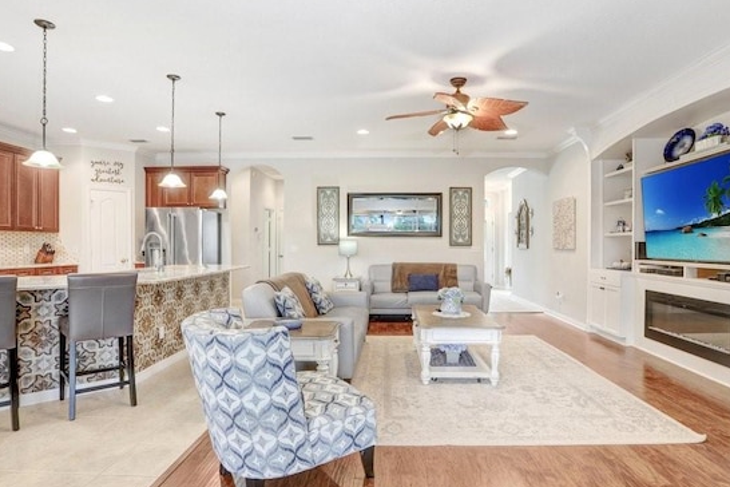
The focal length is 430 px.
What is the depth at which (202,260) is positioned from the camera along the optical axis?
725 centimetres

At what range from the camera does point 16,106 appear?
5.10m

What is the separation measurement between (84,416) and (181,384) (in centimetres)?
76

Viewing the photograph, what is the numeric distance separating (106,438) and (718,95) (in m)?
5.23

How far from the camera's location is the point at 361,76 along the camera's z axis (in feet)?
12.9

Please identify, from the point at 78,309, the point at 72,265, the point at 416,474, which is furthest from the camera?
the point at 72,265

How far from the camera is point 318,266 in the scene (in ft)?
24.4

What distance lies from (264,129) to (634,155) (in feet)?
15.2

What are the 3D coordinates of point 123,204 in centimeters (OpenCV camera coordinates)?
(-384, -63, 710)

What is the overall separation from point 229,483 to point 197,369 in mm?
772

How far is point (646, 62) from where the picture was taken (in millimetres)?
3516

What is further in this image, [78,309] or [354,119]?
[354,119]

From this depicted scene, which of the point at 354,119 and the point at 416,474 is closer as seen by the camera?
the point at 416,474

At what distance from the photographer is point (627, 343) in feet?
16.0

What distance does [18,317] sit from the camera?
10.8ft

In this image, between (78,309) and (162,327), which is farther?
(162,327)

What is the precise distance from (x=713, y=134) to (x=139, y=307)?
5.37 meters

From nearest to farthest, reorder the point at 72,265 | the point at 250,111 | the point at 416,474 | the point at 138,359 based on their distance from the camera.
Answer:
1. the point at 416,474
2. the point at 138,359
3. the point at 250,111
4. the point at 72,265

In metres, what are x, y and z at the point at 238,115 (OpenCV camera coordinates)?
(-1.52, -1.55, 5.30)

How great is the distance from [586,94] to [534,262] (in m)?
4.25

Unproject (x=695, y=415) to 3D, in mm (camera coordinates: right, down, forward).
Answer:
(2340, 1214, 2880)

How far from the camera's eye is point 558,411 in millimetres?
3002

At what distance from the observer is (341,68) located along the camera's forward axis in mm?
3776
